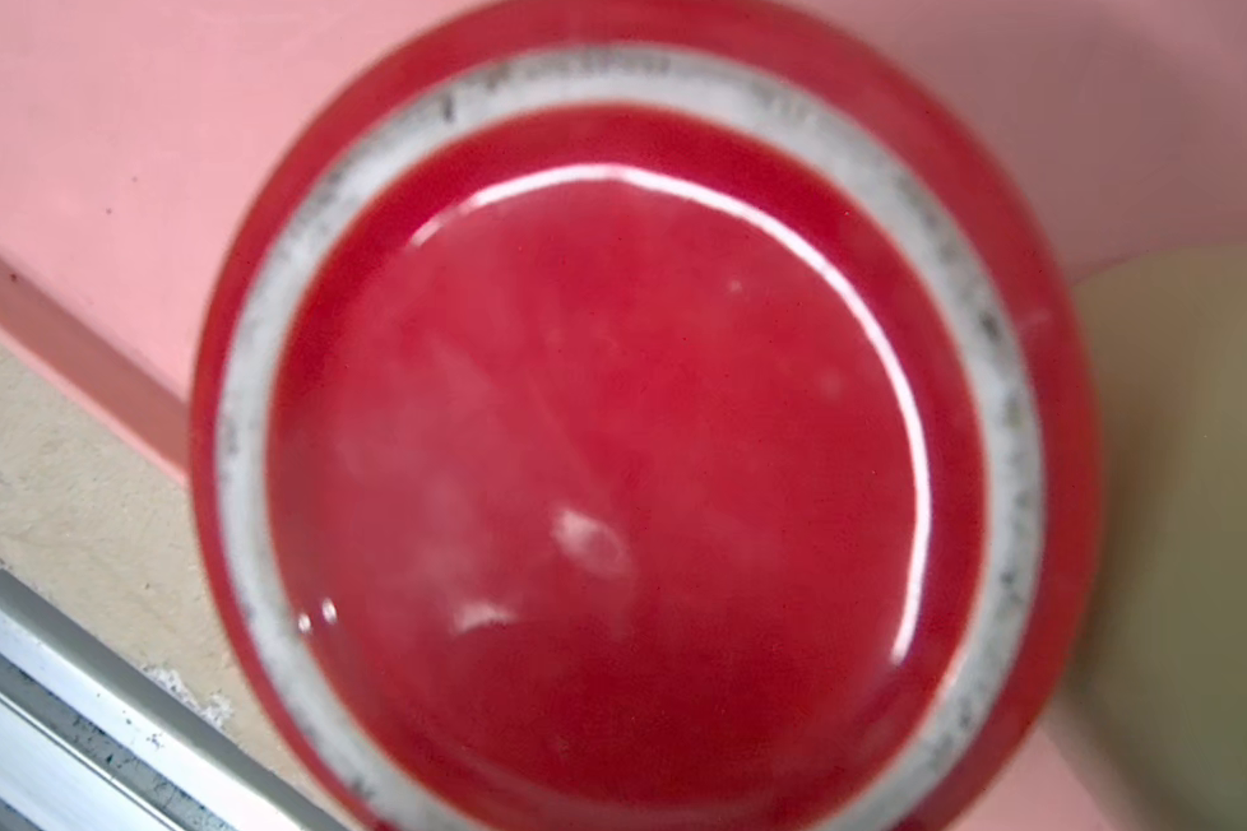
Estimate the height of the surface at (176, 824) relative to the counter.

Relative to the counter, the height of the surface at (176, 824) is 0.0 centimetres.

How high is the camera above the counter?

The lens's height over the counter is 16.2 centimetres.

